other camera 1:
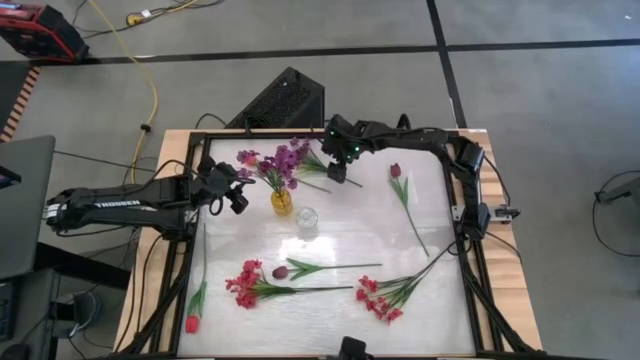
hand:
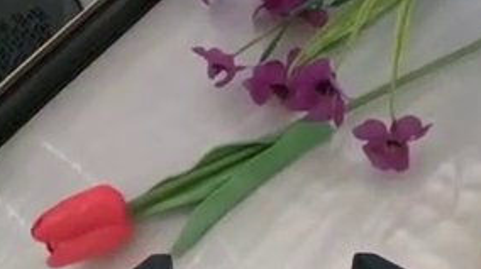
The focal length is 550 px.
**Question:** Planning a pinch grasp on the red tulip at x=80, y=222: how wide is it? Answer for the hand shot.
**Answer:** 1.2 inches

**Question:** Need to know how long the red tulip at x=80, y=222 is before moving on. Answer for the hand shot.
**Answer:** 1.7 inches

